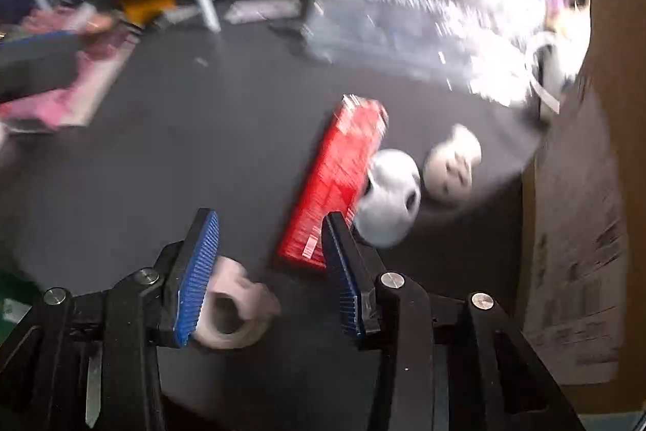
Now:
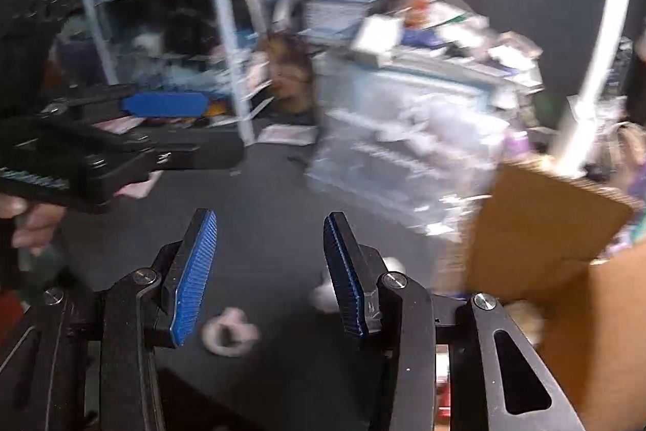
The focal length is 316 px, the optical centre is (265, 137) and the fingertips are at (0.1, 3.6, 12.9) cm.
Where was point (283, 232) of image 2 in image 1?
[285, 123]
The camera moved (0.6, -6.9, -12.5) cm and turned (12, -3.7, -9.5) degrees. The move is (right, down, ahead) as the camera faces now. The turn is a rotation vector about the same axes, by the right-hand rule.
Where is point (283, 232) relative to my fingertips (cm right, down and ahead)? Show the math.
Same point in image 1: (285, 123)
Lens distortion: too large to triangulate
Estimated depth ≈ 35.7 cm
Right of the camera ≈ 2.2 cm
Down from the camera ≈ 11.1 cm
Offset = (right, down, depth) − fingertips = (2.2, 11.1, 35.7) − (0.1, 3.6, 12.9) = (2.1, 7.5, 22.8) cm
Between the fingers? no
